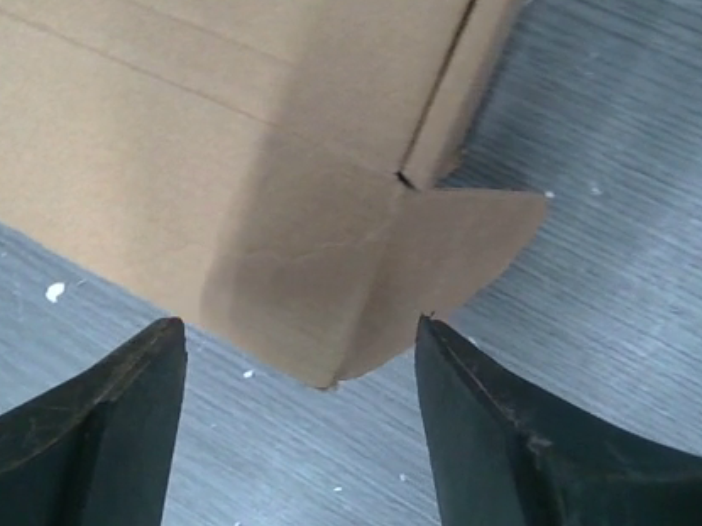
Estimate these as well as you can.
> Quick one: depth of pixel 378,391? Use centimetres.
About 21.4 centimetres.
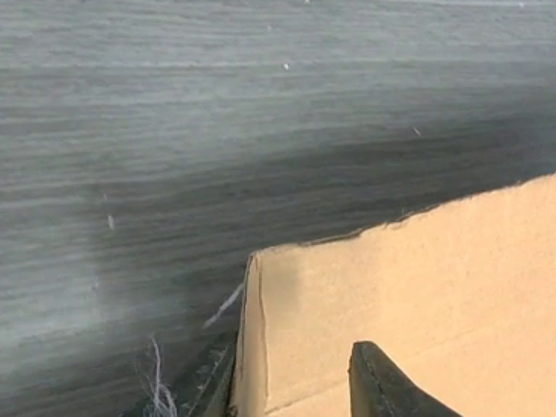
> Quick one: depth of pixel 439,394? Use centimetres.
About 24.3 centimetres.
